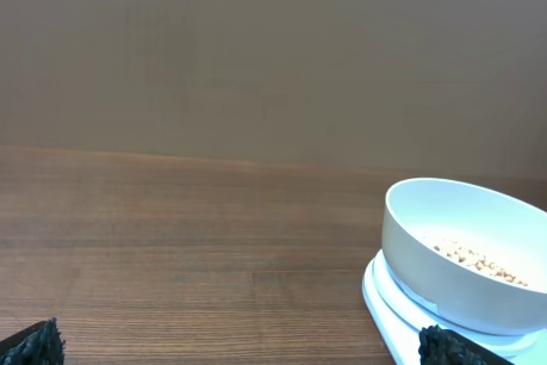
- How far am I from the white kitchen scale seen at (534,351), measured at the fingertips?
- Approx. 321 mm.
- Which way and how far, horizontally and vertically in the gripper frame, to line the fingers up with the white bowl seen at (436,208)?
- Right by 187 mm, down by 98 mm.
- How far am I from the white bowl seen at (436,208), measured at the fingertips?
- Approx. 349 mm.
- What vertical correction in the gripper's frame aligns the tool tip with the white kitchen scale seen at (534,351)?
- Down by 165 mm.
